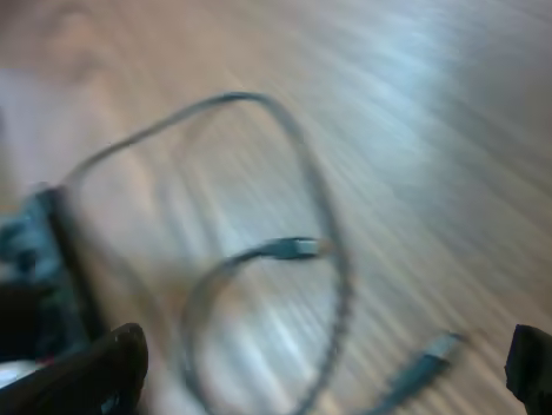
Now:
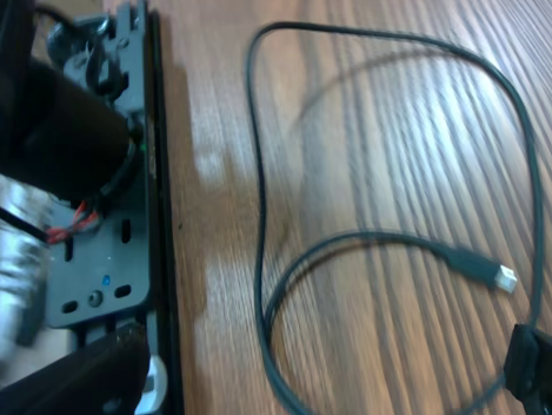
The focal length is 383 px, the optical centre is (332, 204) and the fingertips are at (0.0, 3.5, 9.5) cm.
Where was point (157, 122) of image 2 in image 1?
[72, 268]
